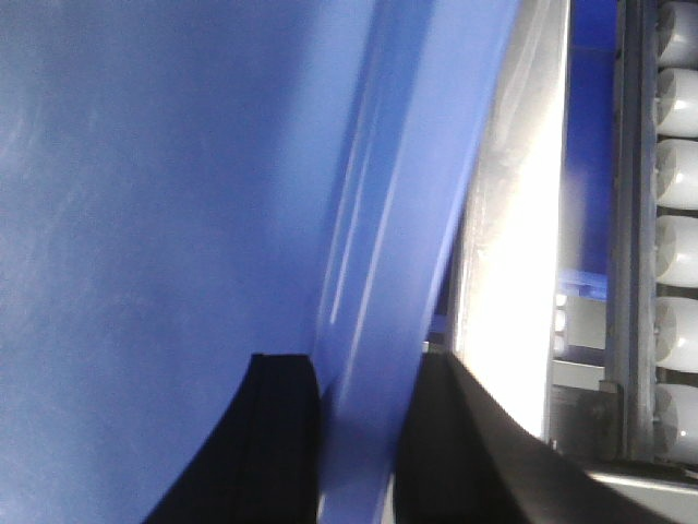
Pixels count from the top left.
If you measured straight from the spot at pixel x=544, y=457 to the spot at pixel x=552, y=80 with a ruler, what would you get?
~18.0 cm

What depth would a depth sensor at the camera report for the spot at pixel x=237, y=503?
~6.5 cm

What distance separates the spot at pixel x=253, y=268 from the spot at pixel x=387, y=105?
~6.8 cm

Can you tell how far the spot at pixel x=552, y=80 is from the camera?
~21.7 cm

